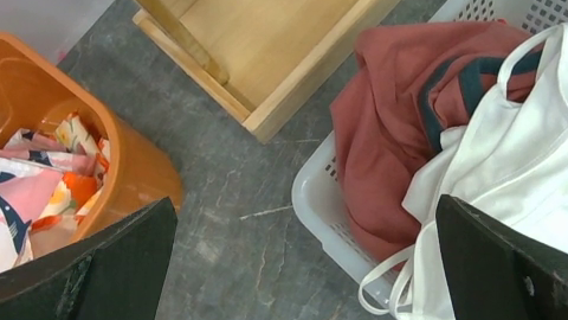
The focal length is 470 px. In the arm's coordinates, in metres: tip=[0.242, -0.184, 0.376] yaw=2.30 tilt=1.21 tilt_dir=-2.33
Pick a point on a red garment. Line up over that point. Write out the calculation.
Red garment: pixel (382, 145)
Spot straight below the gripper: (380, 266)
Error right in the picture ≈ 0.008 m
Error up in the picture ≈ 0.105 m
Picture right, in the arm's axes = (cos(yaw), sin(yaw)) = (cos(2.30), sin(2.30)) = (-0.666, 0.746)
Picture up, in the arm's axes = (-sin(yaw), cos(yaw)) = (-0.746, -0.666)
Move = error right · picture right + error up · picture up = 0.008 · (-0.666, 0.746) + 0.105 · (-0.746, -0.666) = (-0.084, -0.064) m
New position = tip + move = (0.242, -0.184) + (-0.084, -0.064) = (0.158, -0.248) m
Distance to move = √((-0.084)² + (-0.064)²) = 0.106 m
Lined up before moving (within 0.02 m)? 0.106 ≥ 0.02, so no
